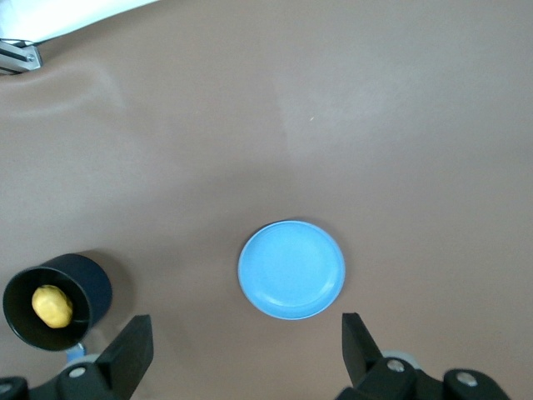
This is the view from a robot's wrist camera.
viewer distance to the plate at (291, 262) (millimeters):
631
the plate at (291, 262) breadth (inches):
8
